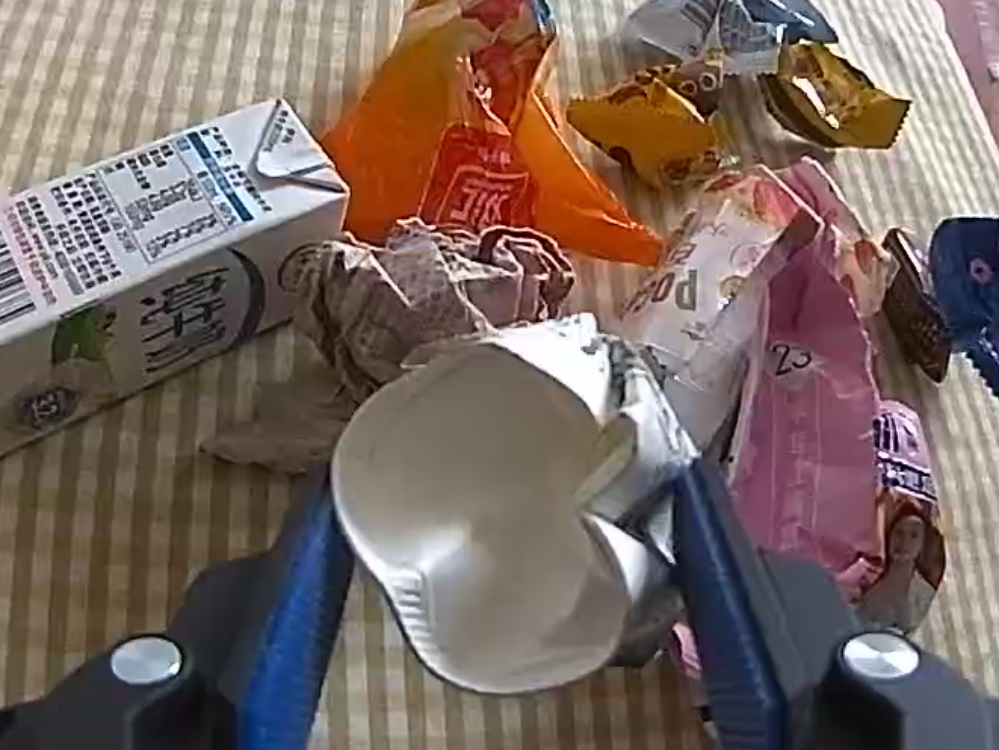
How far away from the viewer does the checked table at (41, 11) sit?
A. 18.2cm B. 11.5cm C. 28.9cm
C
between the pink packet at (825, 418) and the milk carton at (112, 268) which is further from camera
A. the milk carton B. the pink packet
B
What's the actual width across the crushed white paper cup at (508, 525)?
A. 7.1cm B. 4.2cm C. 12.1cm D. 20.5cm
B
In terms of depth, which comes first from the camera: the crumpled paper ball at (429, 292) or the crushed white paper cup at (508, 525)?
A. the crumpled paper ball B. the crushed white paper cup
B
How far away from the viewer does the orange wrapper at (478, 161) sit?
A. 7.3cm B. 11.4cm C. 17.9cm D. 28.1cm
D
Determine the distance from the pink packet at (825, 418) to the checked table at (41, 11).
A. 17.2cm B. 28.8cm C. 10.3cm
B
